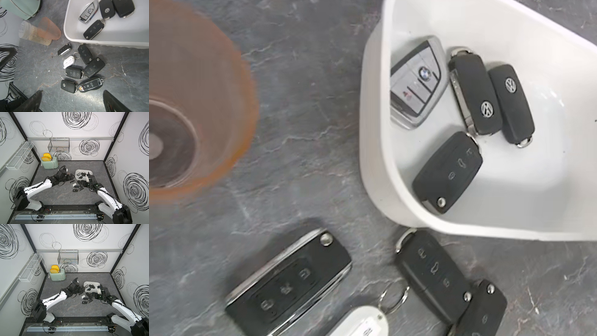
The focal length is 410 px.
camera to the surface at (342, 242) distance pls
27.7 cm.
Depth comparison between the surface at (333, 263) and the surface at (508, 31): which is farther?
The surface at (508, 31).
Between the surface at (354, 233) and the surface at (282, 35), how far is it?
12.7 cm.
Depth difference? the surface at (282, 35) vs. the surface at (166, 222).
4.7 cm.
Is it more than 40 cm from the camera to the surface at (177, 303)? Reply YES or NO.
NO.
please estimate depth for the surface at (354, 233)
28.2 cm.
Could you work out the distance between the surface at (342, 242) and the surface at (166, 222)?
9.2 cm.
